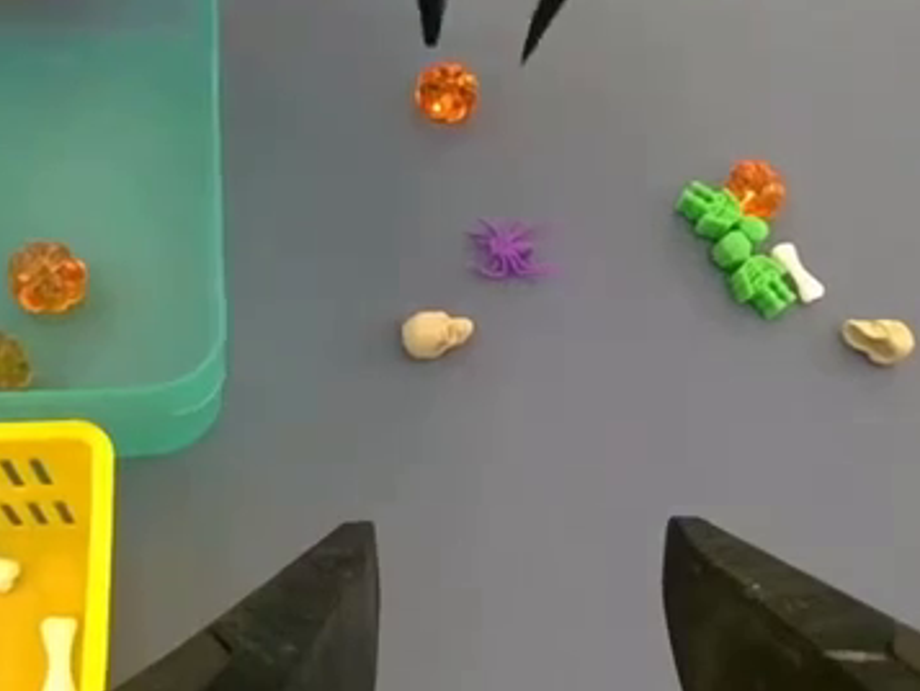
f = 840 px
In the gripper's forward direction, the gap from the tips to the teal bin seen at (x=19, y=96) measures 22.9 centimeters.
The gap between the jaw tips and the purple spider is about 20.8 centimeters.
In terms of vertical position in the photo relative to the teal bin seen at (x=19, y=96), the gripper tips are further down.
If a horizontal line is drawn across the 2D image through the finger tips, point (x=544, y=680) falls below it.
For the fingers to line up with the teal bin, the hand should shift 16.2 centimeters left.
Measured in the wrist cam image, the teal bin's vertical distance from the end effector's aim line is 6.5 centimeters up.
